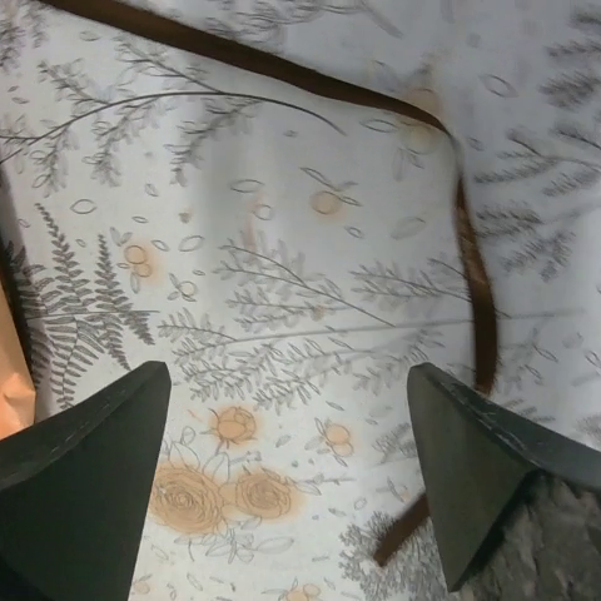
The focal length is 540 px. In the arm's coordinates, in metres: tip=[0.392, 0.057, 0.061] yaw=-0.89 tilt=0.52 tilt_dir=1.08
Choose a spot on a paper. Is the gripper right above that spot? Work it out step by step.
Paper: at (224, 205)
Going straight down, the gripper lands at: (323, 295)
Offset right in the picture ~ -0.037 m
Offset up in the picture ~ 0.032 m
Picture right, in the arm's axes = (cos(yaw), sin(yaw)) = (cos(-0.89), sin(-0.89)) = (0.629, -0.777)
Picture up, in the arm's axes = (-sin(yaw), cos(yaw)) = (0.777, 0.629)
Move = offset right * picture right + offset up * picture up = -0.037 * (0.629, -0.777) + 0.032 * (0.777, 0.629) = (0.002, 0.049) m
New position = tip + move = (0.392, 0.057) + (0.002, 0.049) = (0.394, 0.106) m
Distance to move = sqrt(0.002**2 + 0.049**2) = 0.049 m
Lined up (within 0.02 m)? 0.049 >= 0.02, so no
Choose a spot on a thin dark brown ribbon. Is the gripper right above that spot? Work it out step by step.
Thin dark brown ribbon: at (173, 30)
Going straight down, the gripper lands at: (323, 295)
Offset right in the picture ~ -0.051 m
Offset up in the picture ~ 0.089 m
Picture right, in the arm's axes = (cos(yaw), sin(yaw)) = (cos(-0.89), sin(-0.89)) = (0.629, -0.777)
Picture up, in the arm's axes = (-sin(yaw), cos(yaw)) = (0.777, 0.629)
Move = offset right * picture right + offset up * picture up = -0.051 * (0.629, -0.777) + 0.089 * (0.777, 0.629) = (0.037, 0.096) m
New position = tip + move = (0.392, 0.057) + (0.037, 0.096) = (0.429, 0.153) m
Distance to move = sqrt(0.037**2 + 0.096**2) = 0.103 m
Lined up (within 0.02 m)? 0.103 >= 0.02, so no
